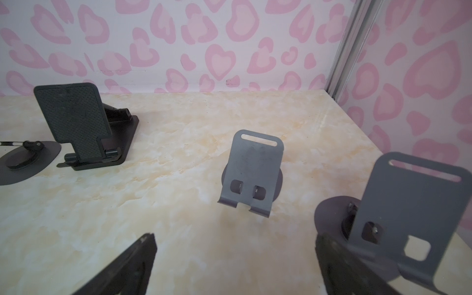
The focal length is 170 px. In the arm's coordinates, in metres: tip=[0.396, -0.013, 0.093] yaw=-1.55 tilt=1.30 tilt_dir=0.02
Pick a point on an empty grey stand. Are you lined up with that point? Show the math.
Empty grey stand: at (251, 168)
Where the gripper would land if lowered vertically: (234, 280)
Error right in the image ≈ 0.021 m
Error up in the image ≈ 0.088 m
Image right, in the arm's axes = (cos(yaw), sin(yaw)) = (cos(-1.55), sin(-1.55)) = (0.021, -1.000)
Image up, in the arm's axes = (-sin(yaw), cos(yaw)) = (1.000, 0.021)
Move = error right × image right + error up × image up = 0.021 × (0.021, -1.000) + 0.088 × (1.000, 0.021) = (0.088, -0.019) m
Goal = tip + move = (0.396, -0.013) + (0.088, -0.019) = (0.484, -0.032) m
Distance to move = √(0.088² + (-0.019)²) = 0.090 m
Lined up (within 0.02 m)? 0.090 ≥ 0.02, so no
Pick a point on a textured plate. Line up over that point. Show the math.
Textured plate: at (76, 122)
Where the gripper would land if lowered vertically: (234, 280)
Error right in the image ≈ -0.202 m
Error up in the image ≈ 0.145 m
Image right, in the arm's axes = (cos(yaw), sin(yaw)) = (cos(-1.55), sin(-1.55)) = (0.021, -1.000)
Image up, in the arm's axes = (-sin(yaw), cos(yaw)) = (1.000, 0.021)
Move = error right × image right + error up × image up = -0.202 × (0.021, -1.000) + 0.145 × (1.000, 0.021) = (0.141, 0.205) m
Goal = tip + move = (0.396, -0.013) + (0.141, 0.205) = (0.537, 0.192) m
Distance to move = √(0.141² + 0.205²) = 0.249 m
Lined up before moving (within 0.02 m)? 0.249 ≥ 0.02, so no
